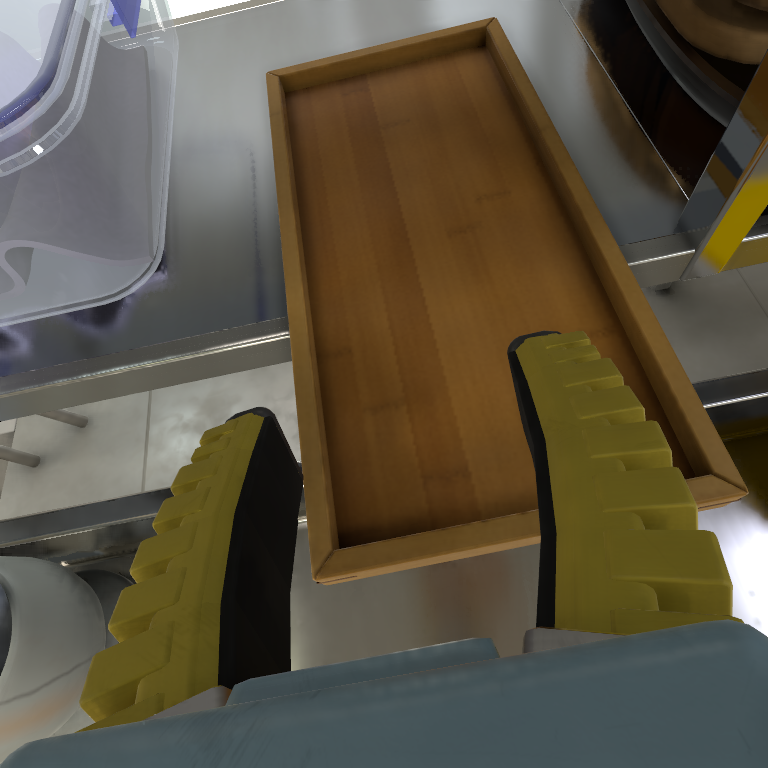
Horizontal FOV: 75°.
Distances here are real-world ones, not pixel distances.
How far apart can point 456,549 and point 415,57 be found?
0.274 metres

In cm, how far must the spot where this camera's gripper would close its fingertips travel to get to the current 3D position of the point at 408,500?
4.3

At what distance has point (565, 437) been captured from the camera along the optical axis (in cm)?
8.9

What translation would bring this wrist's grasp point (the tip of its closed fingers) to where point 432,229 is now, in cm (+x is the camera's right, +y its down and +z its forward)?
(1.8, -8.2, 8.7)

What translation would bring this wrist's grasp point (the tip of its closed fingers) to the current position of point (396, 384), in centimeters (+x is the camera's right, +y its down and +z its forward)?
(0.1, -1.1, 5.3)

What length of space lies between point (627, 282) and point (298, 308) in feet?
0.422

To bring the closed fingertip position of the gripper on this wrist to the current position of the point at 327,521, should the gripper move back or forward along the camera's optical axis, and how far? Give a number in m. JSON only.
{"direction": "forward", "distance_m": 0.022}

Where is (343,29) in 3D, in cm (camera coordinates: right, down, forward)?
(-2.7, -23.4, 32.7)

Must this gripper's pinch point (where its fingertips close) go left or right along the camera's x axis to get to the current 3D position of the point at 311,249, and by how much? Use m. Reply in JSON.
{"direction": "left", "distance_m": 0.038}

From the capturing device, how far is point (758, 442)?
467mm

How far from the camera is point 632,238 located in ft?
0.717

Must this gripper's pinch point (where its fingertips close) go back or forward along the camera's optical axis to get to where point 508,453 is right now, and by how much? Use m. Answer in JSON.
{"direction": "forward", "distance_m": 0.034}

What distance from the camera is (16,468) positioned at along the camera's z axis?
736mm

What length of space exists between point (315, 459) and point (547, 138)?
181mm

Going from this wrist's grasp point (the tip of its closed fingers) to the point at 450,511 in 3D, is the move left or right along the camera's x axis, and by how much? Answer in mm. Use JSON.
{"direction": "right", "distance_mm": 18}

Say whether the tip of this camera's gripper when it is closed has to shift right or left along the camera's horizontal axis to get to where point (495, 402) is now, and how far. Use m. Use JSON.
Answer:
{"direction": "right", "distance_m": 0.037}

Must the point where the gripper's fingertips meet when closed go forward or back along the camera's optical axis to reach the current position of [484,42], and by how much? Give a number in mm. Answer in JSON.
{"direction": "forward", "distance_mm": 145}

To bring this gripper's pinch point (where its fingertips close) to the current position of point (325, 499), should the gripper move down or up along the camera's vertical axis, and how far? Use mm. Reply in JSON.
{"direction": "down", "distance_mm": 27}

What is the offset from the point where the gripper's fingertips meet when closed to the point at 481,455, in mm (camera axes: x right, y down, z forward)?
(30, 14, 35)

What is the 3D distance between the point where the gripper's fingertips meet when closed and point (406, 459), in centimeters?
4.2
